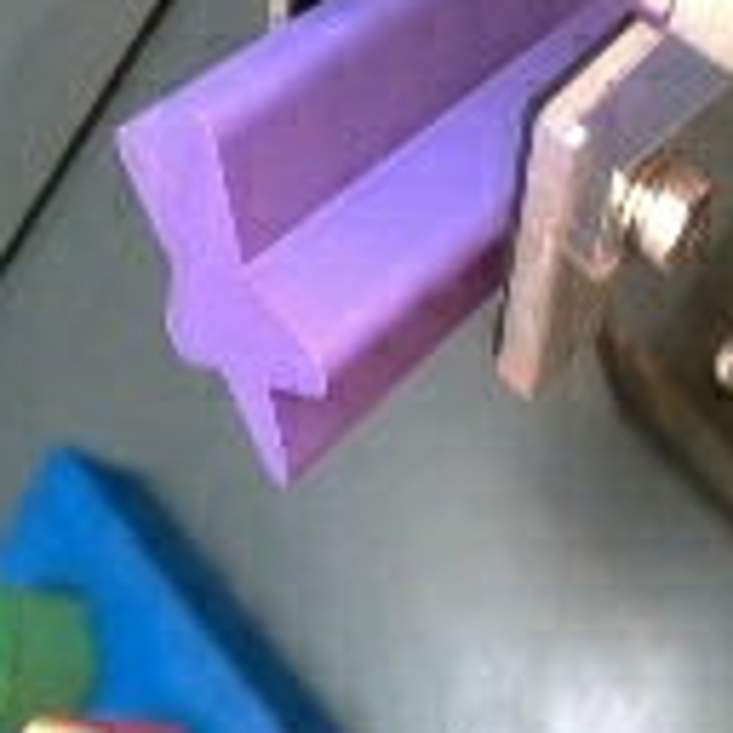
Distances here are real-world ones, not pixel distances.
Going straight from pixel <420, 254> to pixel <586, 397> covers 20.7 cm.
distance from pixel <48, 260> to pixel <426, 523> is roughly 20.7 cm
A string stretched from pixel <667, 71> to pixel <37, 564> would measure 27.9 cm.
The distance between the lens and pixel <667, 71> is 10.8 cm.
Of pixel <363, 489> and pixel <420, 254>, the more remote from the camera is pixel <363, 489>.
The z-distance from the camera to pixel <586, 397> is 31.7 cm.
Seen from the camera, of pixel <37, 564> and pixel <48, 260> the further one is pixel <48, 260>.
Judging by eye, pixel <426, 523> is 32.8 cm from the camera.
